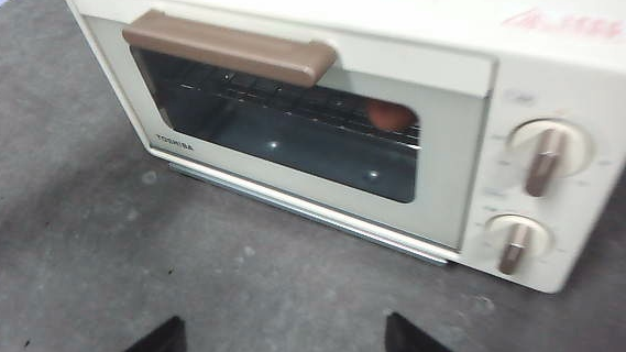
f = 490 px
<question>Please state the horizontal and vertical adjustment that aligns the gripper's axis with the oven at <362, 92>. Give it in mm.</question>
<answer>44 right, then 34 up</answer>
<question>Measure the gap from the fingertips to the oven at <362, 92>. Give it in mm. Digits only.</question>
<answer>188</answer>
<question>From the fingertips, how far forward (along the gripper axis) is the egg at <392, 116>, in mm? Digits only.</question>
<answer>221</answer>
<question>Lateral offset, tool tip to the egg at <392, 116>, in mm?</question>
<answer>71 right</answer>
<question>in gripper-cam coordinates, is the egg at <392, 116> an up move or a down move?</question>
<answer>up</answer>
